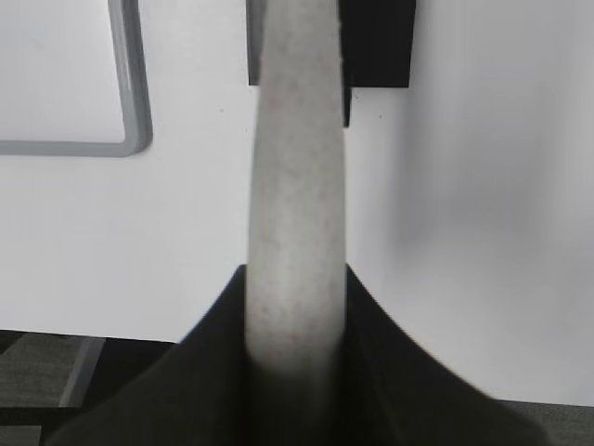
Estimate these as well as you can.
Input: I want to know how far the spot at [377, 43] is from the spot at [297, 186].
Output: 15.7cm
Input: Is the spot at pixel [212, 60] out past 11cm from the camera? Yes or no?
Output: Yes
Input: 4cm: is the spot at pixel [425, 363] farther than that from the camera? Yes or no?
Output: Yes
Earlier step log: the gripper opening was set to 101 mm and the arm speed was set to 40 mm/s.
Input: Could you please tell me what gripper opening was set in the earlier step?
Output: The gripper opening was set to 101 mm.
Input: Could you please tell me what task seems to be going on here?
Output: Holding or moving a long grey object
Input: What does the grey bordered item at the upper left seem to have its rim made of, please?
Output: Possibly plastic or painted metal
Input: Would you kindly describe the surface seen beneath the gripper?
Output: It is a plain, smooth white surface with a dark area beyond its edge.
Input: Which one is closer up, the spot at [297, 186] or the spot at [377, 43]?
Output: The spot at [297, 186]
